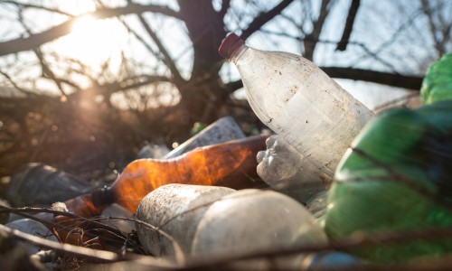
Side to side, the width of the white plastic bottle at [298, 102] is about 0.107 metres.
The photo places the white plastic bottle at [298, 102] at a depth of 0.734 metres.
